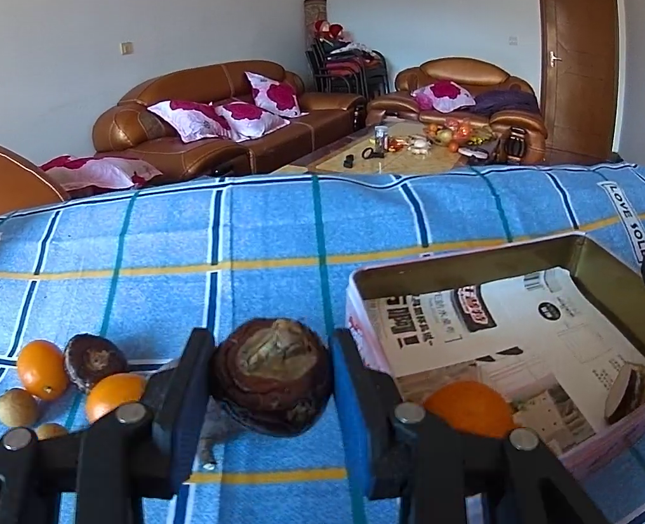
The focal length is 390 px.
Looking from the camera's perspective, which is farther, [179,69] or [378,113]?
[378,113]

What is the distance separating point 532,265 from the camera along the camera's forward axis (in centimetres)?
26.3

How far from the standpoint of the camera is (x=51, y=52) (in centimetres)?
161.5

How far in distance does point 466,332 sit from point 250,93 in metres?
2.921

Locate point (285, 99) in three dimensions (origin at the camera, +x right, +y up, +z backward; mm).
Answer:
(-267, 1263, -2825)

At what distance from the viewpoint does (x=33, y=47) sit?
150.3 cm

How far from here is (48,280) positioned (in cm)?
25.4

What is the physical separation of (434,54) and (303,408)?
166.79 inches

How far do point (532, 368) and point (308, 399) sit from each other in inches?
6.75

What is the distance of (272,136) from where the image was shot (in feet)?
7.564

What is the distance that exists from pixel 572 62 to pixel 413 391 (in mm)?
4311

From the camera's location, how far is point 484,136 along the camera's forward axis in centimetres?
193.4

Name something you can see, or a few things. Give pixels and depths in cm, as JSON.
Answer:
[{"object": "dark brown wrinkled fruit", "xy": [273, 376], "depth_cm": 9.9}, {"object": "small tan fruit", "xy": [16, 408], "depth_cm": 15.8}, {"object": "tin box", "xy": [473, 254], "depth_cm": 24.5}]

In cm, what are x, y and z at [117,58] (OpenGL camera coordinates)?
(-131.9, 134.8, -204.5)

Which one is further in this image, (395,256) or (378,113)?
(378,113)

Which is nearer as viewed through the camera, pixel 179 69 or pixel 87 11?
pixel 87 11

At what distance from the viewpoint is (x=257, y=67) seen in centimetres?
293.7

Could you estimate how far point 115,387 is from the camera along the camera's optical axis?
0.167 m
